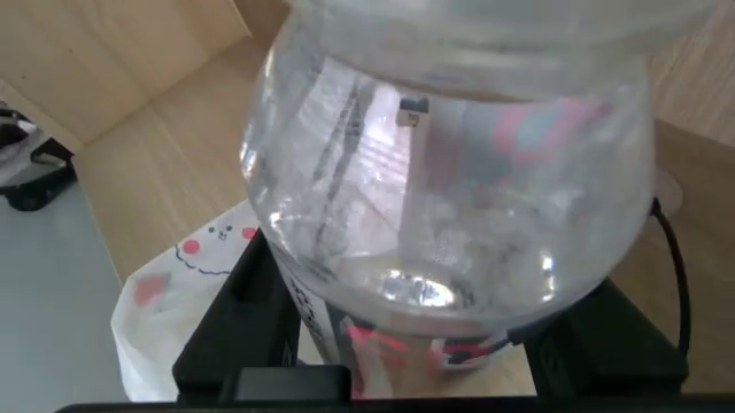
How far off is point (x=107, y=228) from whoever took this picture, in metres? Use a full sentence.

The z-distance from the camera to point (x=107, y=228) is 0.442 metres.

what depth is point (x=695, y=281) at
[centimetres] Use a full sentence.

The range from the camera to point (x=695, y=281) is 27.4 centimetres.

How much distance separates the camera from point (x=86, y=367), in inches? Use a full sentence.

The range from the camera to point (x=86, y=367) is 41.1 inches.

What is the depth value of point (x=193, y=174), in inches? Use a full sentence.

Measured from the camera, point (x=193, y=174) is 18.3 inches away.

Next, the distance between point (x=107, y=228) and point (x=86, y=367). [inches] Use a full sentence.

Point (x=107, y=228) and point (x=86, y=367) are 34.7 inches apart.

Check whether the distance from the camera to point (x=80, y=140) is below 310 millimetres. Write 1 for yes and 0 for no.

0

